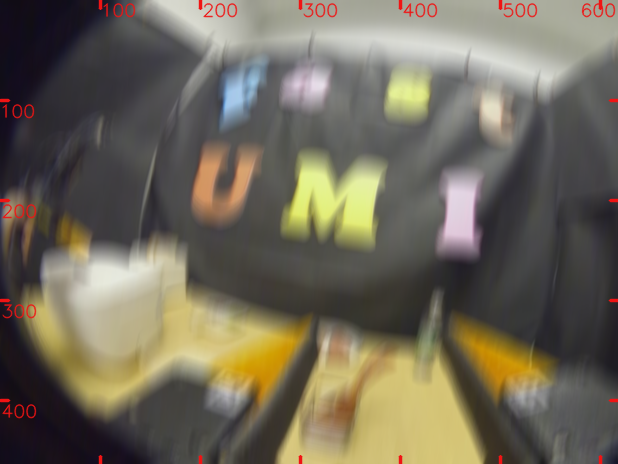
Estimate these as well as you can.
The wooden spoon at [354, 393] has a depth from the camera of 0.285 metres.
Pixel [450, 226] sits 0.778 metres from the camera.
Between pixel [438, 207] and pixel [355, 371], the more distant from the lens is pixel [438, 207].
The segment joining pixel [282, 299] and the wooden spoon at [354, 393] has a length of 0.651 metres.
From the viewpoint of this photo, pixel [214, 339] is 0.592 metres away.
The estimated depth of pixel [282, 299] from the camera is 0.917 metres.
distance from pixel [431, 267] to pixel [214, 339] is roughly 0.733 metres
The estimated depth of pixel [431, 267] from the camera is 0.782 metres.
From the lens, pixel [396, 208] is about 0.855 metres away.
